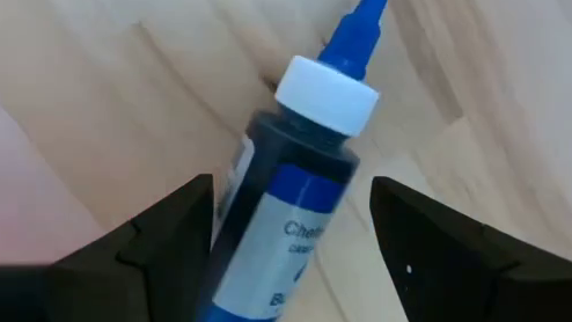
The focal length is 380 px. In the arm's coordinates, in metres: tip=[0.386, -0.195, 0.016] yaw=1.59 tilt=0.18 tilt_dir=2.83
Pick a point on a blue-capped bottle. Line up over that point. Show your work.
Blue-capped bottle: pixel (295, 165)
Where the gripper would land: (295, 191)
Gap right in the image ≈ -0.003 m
Gap up in the image ≈ 0.012 m
Image right, in the arm's axes = (cos(yaw), sin(yaw)) = (cos(1.59), sin(1.59)) = (-0.019, 1.000)
Image up, in the arm's axes = (-sin(yaw), cos(yaw)) = (-1.000, -0.019)
Move = gap right × image right + gap up × image up = -0.003 × (-0.019, 1.000) + 0.012 × (-1.000, -0.019) = (-0.012, -0.003) m
New position = tip + move = (0.386, -0.195) + (-0.012, -0.003) = (0.374, -0.198) m
Distance to move = √((-0.012)² + (-0.003)²) = 0.012 m
Lined up before the move (within 0.02 m)? 0.012 < 0.02, so yes
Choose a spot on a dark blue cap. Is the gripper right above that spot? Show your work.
Dark blue cap: pixel (349, 49)
Where the gripper would land: (295, 191)
Gap right in the image ≈ 0.013 m
Gap up in the image ≈ 0.040 m
Image right, in the arm's axes = (cos(yaw), sin(yaw)) = (cos(1.59), sin(1.59)) = (-0.019, 1.000)
Image up, in the arm's axes = (-sin(yaw), cos(yaw)) = (-1.000, -0.019)
Move = gap right × image right + gap up × image up = 0.013 × (-0.019, 1.000) + 0.040 × (-1.000, -0.019) = (-0.040, 0.012) m
New position = tip + move = (0.386, -0.195) + (-0.040, 0.012) = (0.346, -0.183) m
Distance to move = √((-0.040)² + 0.012²) = 0.042 m
Lined up (within 0.02 m)? 0.042 ≥ 0.02, so no
